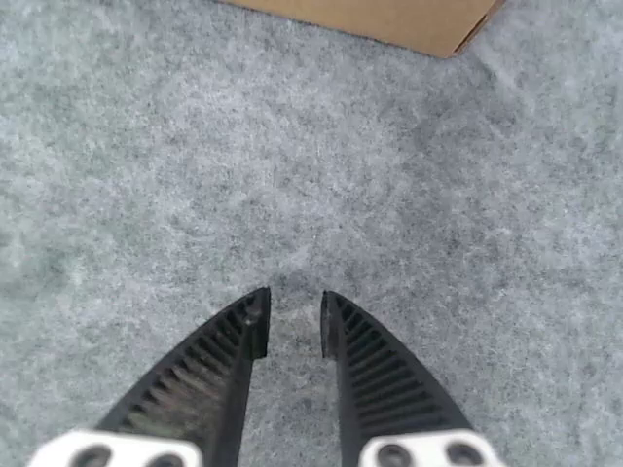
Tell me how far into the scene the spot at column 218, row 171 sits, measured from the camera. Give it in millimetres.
143 mm
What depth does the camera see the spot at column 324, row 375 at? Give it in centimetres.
13.8 cm
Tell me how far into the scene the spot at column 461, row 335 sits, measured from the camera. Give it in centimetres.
14.7 cm
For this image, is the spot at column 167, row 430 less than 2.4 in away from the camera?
no
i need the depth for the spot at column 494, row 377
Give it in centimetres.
14.7 cm
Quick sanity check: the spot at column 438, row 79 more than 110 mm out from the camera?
yes
